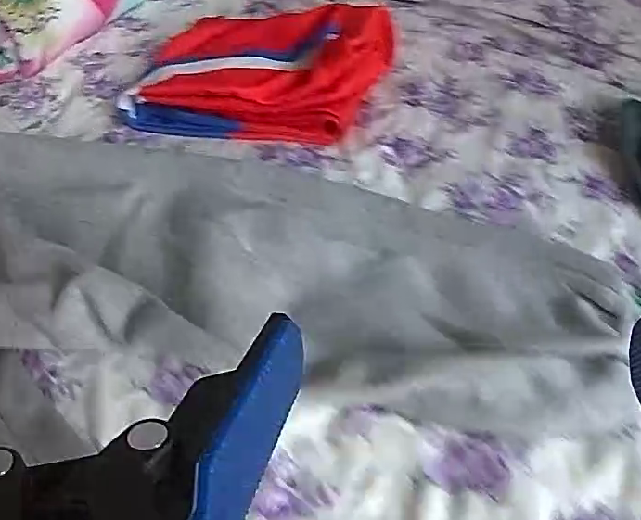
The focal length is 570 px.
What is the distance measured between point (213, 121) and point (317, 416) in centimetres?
27.4

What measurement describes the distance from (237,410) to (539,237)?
323mm

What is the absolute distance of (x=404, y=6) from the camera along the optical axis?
1.961 ft

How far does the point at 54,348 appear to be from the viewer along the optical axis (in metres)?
0.318

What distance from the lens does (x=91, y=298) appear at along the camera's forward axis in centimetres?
31.3

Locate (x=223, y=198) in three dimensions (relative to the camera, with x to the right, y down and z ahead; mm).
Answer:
(-71, -42, 407)

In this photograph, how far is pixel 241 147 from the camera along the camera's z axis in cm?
45.7

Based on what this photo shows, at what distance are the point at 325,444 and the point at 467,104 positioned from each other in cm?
34.1

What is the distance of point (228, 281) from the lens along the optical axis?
1.157 ft

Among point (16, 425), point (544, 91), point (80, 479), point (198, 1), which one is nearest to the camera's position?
point (80, 479)

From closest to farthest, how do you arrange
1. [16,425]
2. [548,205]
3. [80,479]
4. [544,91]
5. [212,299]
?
[80,479]
[16,425]
[212,299]
[548,205]
[544,91]

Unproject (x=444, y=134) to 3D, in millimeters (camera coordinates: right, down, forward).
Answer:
(102, -104, 459)

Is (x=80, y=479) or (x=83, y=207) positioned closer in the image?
(x=80, y=479)

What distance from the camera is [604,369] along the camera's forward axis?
0.268 metres

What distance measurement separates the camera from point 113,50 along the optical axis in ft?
1.959

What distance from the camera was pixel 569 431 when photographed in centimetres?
26.6

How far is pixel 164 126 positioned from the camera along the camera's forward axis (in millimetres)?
481

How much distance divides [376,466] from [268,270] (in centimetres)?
14.1

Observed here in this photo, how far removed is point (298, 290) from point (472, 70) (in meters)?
0.313

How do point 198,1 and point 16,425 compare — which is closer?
point 16,425

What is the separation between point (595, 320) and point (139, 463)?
0.287 meters

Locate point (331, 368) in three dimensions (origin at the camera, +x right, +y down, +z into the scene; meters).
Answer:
(0.004, 0.058, 0.304)
